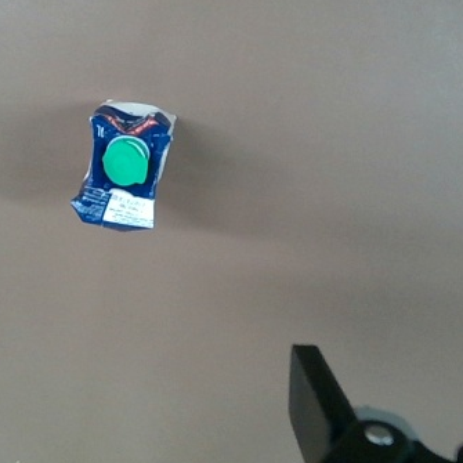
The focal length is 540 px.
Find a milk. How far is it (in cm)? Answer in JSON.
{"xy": [125, 167], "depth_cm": 36.5}
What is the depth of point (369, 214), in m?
0.58
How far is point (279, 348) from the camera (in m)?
0.60
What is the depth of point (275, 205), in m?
0.58
